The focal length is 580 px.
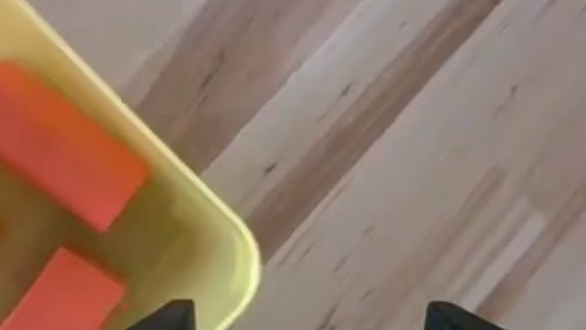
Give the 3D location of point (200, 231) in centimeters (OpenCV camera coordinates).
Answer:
(-3.7, 2.6, 22.7)

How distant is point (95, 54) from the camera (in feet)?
0.714

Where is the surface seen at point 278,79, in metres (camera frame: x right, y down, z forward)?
(-0.006, -0.034, 0.236)

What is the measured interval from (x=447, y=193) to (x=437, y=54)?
0.195ft

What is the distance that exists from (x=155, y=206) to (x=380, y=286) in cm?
10.2

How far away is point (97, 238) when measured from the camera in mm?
217

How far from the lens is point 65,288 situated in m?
0.194

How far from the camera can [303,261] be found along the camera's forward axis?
0.239 meters

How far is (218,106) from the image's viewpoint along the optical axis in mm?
230

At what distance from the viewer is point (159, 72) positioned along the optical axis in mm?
224

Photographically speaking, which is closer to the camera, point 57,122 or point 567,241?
point 57,122

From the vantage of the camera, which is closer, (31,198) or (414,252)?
(31,198)

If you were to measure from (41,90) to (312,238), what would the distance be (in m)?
0.118

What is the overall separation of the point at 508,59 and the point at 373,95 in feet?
0.216

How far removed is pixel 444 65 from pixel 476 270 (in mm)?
92

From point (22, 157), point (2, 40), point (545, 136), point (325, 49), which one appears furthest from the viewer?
point (545, 136)

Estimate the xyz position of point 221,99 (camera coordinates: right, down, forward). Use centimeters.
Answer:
(-2.8, -2.5, 23.0)

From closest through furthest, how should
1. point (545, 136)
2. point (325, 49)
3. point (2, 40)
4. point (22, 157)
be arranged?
point (22, 157) → point (2, 40) → point (325, 49) → point (545, 136)

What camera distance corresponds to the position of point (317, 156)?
0.241 meters

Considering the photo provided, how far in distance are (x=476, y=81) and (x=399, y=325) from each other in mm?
112

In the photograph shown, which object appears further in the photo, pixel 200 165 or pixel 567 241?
pixel 567 241

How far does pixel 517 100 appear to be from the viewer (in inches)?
10.43

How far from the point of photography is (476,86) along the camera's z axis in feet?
0.851
